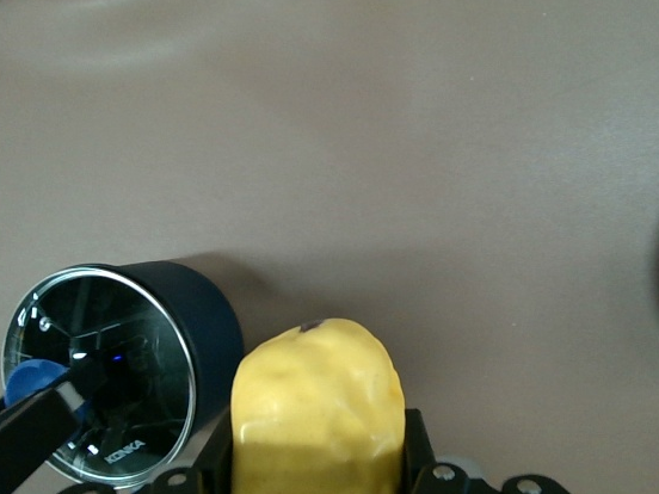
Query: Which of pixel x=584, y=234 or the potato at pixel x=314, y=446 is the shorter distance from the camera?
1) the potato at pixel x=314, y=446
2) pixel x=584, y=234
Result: 1)
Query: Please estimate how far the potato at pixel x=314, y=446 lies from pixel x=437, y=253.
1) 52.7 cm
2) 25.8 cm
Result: 2)
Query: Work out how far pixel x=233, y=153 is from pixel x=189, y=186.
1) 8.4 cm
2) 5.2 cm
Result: 2)
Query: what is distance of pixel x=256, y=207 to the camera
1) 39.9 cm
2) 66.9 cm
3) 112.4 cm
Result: 1)
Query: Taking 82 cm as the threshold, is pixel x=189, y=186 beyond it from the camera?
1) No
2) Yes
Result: 1)
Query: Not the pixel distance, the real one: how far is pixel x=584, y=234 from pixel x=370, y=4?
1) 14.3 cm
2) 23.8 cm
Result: 2)
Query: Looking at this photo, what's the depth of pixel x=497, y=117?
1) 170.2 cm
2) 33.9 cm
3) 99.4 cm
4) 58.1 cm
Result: 2)
